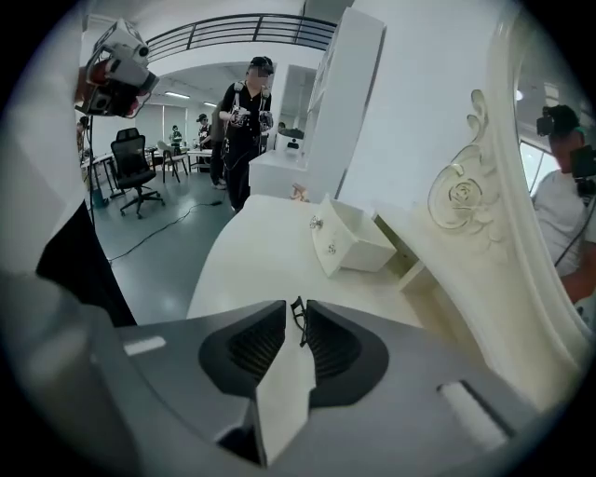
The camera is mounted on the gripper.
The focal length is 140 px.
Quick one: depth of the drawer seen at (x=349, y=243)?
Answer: 20 cm
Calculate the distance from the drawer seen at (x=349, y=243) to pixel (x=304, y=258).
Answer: 9 cm
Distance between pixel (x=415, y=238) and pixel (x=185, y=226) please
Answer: 193 cm
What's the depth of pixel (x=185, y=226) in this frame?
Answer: 139 cm
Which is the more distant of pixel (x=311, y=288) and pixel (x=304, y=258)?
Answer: Pixel (x=304, y=258)
